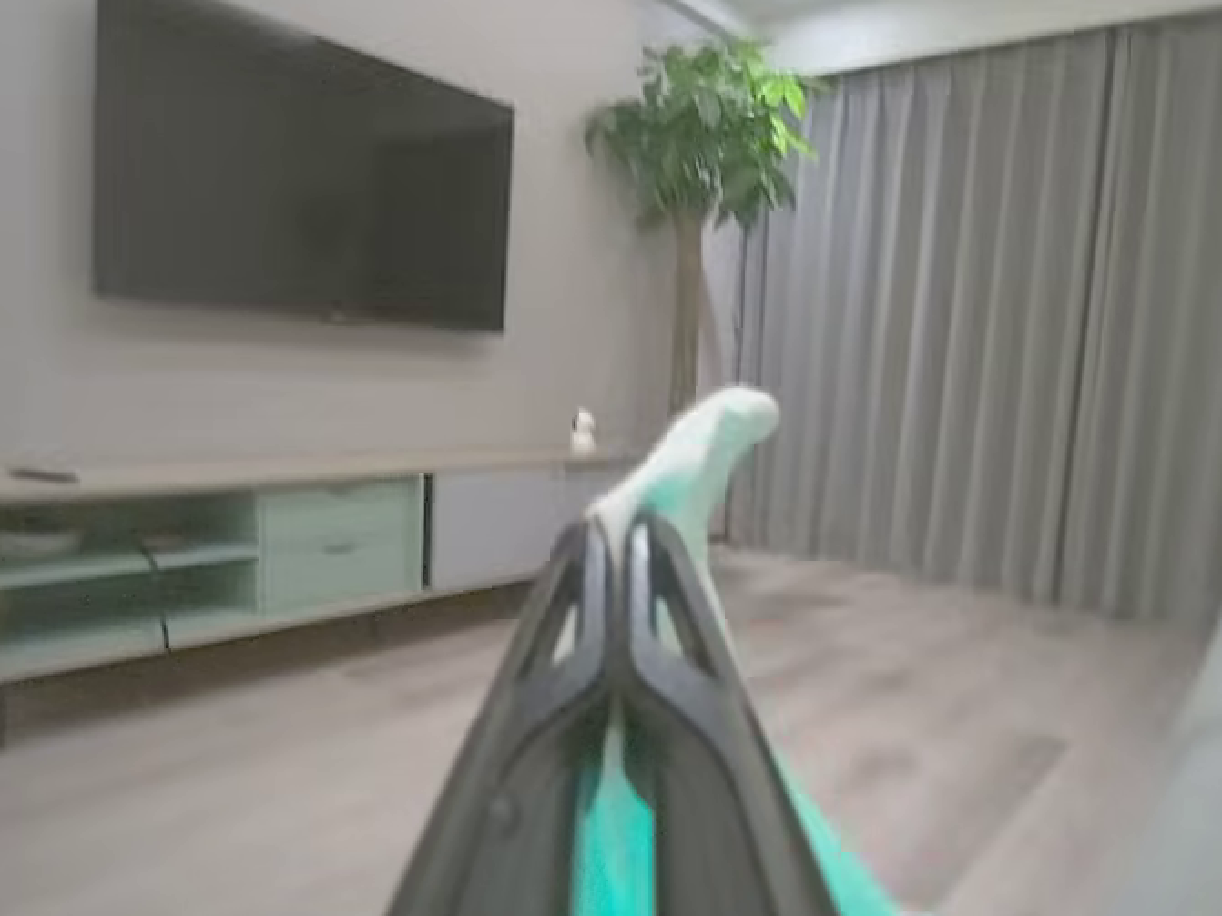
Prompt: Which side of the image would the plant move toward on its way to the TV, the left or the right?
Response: left

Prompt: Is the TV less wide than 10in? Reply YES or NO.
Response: NO

